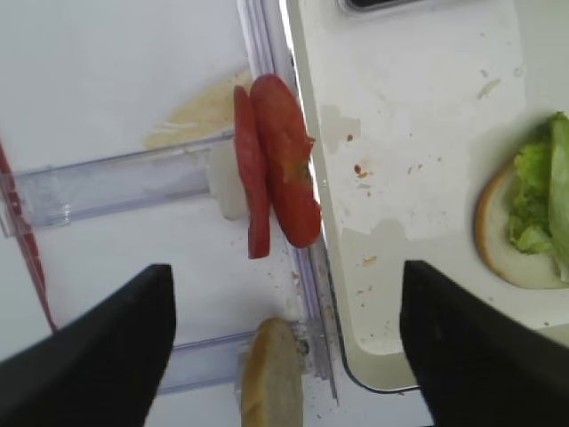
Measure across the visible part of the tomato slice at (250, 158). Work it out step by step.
True size ≈ 9.0 cm
Endpoints: (241, 86), (263, 256)
Size in pixels = sqrt((263 - 241)^2 + (256 - 86)^2) = 171 px
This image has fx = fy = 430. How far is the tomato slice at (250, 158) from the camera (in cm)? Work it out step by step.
Depth = focal length * true size / size in pixels = 430 * 9.0 / 171 = 22.6 cm
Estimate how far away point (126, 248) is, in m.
0.28
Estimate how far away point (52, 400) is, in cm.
6.1
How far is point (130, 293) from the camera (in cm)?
9.8
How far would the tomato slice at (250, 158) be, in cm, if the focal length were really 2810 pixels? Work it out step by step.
Depth = focal length * true size / size in pixels = 2810 * 9.0 / 171 = 147.9 cm
